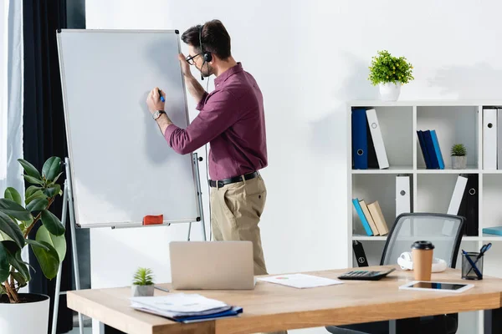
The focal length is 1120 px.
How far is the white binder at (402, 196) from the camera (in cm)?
652.2
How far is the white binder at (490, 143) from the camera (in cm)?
644.9
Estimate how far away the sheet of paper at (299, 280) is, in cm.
370.0
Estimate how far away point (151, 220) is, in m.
5.406
